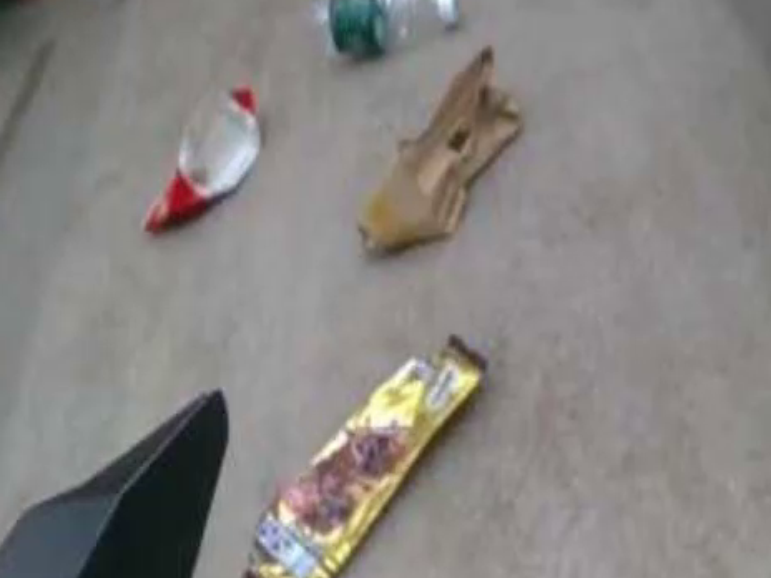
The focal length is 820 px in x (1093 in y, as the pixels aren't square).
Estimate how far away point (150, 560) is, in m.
0.101
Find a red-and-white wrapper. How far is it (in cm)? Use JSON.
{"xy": [203, 160], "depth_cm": 87.6}
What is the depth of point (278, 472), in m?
0.629
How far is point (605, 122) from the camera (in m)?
0.744
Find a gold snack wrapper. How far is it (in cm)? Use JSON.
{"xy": [363, 482], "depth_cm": 58.1}
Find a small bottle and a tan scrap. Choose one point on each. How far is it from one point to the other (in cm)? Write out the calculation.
Small bottle: pixel (387, 14), depth ≈ 92.6 cm
Tan scrap: pixel (442, 160), depth ≈ 73.0 cm
Difference across the image ≈ 15.6 cm
Depth difference = 92.6 − 73.0 = 19.6 cm
Total distance = √(difference across the image² + depth difference²) = √(15.6² + 19.6²) = 25.1 cm
